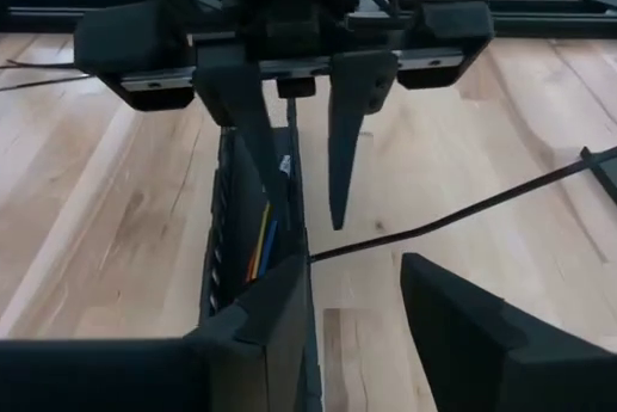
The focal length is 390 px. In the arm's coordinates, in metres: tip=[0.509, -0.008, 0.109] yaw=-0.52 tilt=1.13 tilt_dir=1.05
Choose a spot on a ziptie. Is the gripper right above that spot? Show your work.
Ziptie: at (495, 197)
Going straight down, the gripper lands at: (338, 393)
Offset right in the image ≈ 0.115 m
Offset up in the image ≈ 0.131 m
Image right, in the arm's axes = (cos(yaw), sin(yaw)) = (cos(-0.52), sin(-0.52)) = (0.868, -0.497)
Image up, in the arm's axes = (-sin(yaw), cos(yaw)) = (0.497, 0.868)
Move = offset right * image right + offset up * image up = 0.115 * (0.868, -0.497) + 0.131 * (0.497, 0.868) = (0.165, 0.057) m
Goal = tip + move = (0.509, -0.008) + (0.165, 0.057) = (0.674, 0.049) m
Length of the move = sqrt(0.165^2 + 0.057^2) = 0.175 m
Lined up (within 0.02 m)? 0.175 >= 0.02, so no
